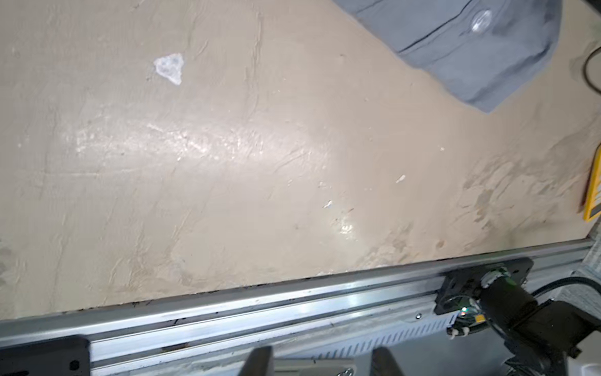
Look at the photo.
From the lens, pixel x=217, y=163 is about 25 centimetres away.
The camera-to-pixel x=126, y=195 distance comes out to 24 centimetres.
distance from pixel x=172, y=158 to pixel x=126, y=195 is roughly 4 centimetres
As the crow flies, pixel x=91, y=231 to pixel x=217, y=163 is 9 centimetres.
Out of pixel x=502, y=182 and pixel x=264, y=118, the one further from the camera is pixel x=502, y=182.
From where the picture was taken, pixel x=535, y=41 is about 23 centimetres away.
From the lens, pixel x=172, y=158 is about 24 centimetres away.
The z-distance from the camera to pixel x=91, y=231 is 24 centimetres.
